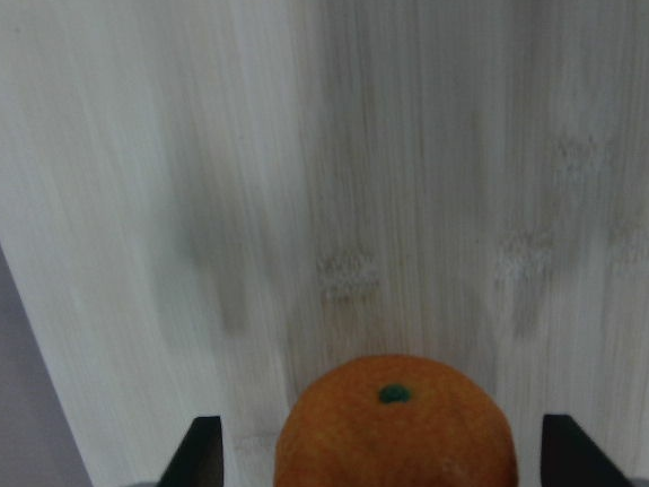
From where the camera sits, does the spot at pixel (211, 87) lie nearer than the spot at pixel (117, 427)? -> Yes.
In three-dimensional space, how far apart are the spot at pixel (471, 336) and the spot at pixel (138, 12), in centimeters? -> Around 14.2 centimeters.
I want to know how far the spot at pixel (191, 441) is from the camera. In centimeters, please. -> Around 13.2 centimeters.
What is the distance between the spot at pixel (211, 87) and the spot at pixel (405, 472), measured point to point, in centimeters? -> Around 11.2 centimeters.
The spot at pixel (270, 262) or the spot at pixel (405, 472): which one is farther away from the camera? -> The spot at pixel (270, 262).
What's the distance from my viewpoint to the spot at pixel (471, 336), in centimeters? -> Around 18.0 centimeters.
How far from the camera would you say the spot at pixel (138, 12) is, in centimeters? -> Around 13.8 centimeters.
